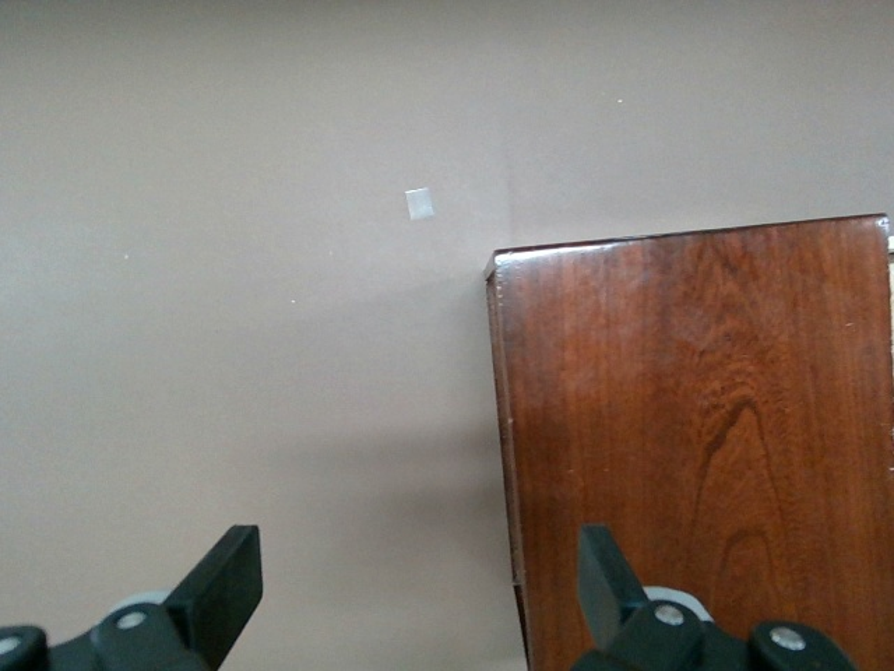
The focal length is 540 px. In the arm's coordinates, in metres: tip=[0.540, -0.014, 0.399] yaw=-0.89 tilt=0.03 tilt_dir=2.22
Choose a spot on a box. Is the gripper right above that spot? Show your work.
Box: at (697, 420)
Going straight down, the gripper lands at: (454, 367)
Gap right in the picture ≈ 0.166 m
Gap up in the picture ≈ -0.010 m
Picture right, in the arm's axes = (cos(yaw), sin(yaw)) = (cos(-0.89), sin(-0.89)) = (0.629, -0.777)
Picture up, in the arm's axes = (-sin(yaw), cos(yaw)) = (0.777, 0.629)
Move = gap right × picture right + gap up × picture up = 0.166 × (0.629, -0.777) + (-0.010) × (0.777, 0.629) = (0.097, -0.135) m
Goal = tip + move = (0.540, -0.014) + (0.097, -0.135) = (0.637, -0.149) m
Length of the move = √(0.097² + (-0.135)²) = 0.166 m
Lined up (within 0.02 m)? 0.166 ≥ 0.02, so no
